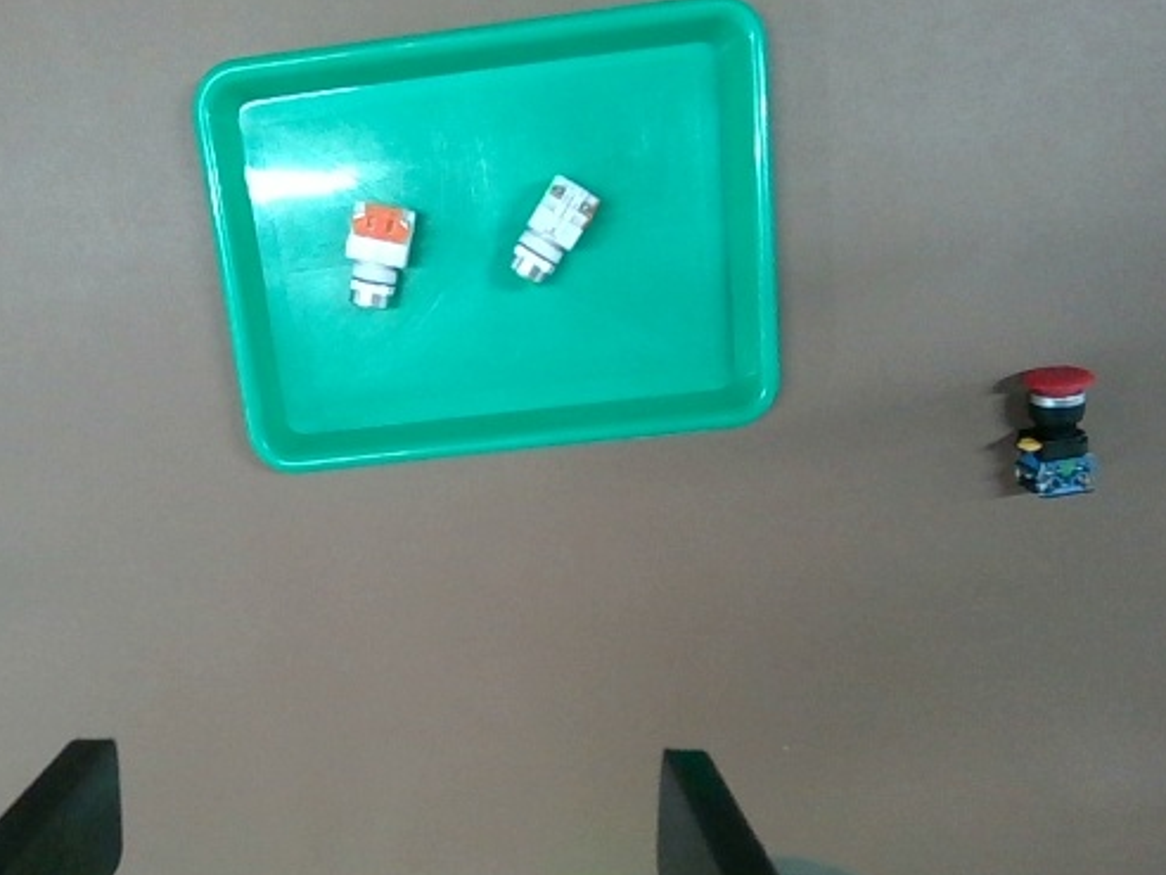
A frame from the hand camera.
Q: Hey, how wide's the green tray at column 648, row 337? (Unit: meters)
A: 0.335 m
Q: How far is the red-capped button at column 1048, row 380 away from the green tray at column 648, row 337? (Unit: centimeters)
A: 25.0 cm
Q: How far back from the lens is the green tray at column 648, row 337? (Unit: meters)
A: 0.592 m
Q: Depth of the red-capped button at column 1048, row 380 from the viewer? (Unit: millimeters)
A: 571 mm
